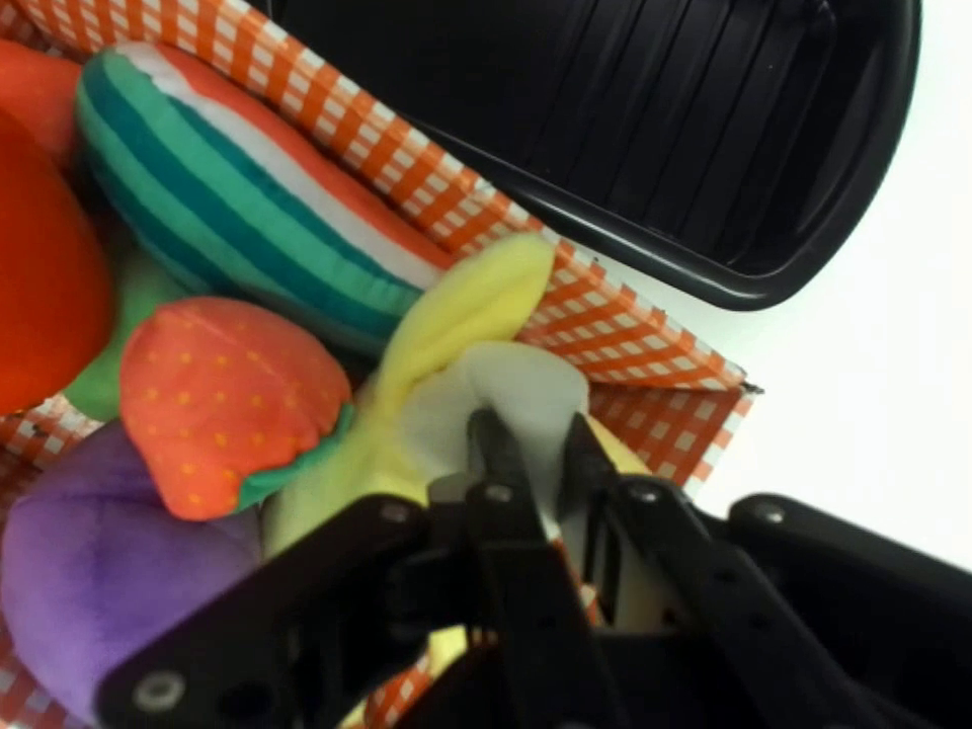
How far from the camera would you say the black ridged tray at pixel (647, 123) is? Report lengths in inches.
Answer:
around 11.6in
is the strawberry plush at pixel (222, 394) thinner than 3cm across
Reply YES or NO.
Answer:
NO
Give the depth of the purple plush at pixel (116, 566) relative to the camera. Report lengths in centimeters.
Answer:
around 17.1cm
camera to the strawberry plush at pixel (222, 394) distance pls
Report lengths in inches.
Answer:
around 6.6in
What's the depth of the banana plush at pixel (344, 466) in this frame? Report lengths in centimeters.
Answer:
around 18.2cm
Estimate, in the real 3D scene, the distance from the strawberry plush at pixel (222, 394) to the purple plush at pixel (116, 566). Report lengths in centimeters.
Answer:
around 4.7cm
